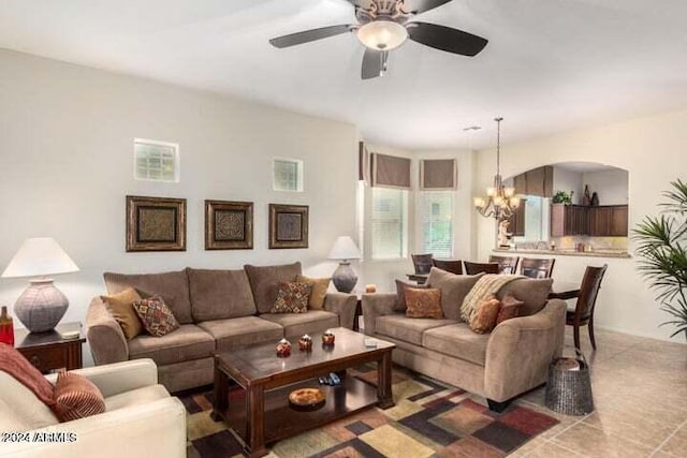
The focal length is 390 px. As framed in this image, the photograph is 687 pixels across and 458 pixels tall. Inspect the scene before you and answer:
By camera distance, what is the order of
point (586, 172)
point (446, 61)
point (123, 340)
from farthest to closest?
1. point (586, 172)
2. point (446, 61)
3. point (123, 340)

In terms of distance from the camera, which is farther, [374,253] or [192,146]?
[374,253]

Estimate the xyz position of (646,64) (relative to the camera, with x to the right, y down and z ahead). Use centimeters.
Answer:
(265, -143, 341)

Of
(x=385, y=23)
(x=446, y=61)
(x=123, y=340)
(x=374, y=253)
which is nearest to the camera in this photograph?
(x=385, y=23)

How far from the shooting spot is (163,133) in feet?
13.2

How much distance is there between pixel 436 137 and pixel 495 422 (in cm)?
446

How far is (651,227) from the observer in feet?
15.9

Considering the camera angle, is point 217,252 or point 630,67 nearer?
point 630,67

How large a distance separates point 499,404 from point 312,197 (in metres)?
3.23

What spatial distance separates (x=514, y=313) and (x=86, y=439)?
2.96 meters

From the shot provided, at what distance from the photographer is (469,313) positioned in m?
3.63

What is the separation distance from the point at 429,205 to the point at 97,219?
524cm

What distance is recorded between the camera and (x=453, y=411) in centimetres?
293

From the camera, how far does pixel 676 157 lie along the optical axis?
4750 mm

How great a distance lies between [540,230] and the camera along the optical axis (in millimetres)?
8594

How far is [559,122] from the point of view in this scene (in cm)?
527

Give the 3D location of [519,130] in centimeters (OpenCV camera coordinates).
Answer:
(255, -144, 569)

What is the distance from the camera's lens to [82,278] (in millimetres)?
3602

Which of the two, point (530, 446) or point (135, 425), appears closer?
point (135, 425)

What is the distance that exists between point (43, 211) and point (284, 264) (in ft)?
8.03

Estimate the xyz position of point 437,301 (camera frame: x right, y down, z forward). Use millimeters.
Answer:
(951, 739, 3963)

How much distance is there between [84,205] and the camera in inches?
142

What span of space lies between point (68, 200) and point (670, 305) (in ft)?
21.9
